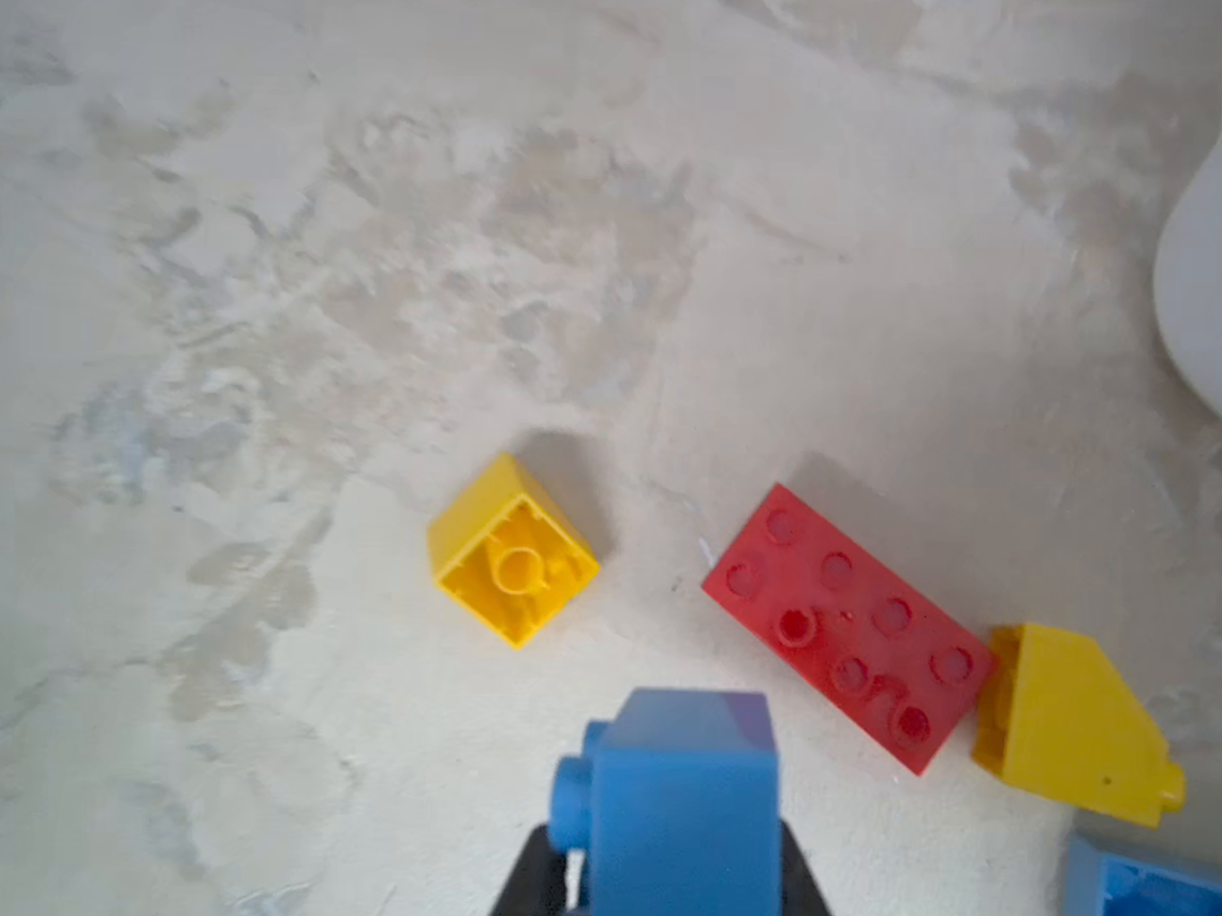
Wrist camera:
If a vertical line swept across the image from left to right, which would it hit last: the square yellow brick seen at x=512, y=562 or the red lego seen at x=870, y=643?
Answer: the red lego
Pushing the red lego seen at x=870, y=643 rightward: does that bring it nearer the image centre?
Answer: no
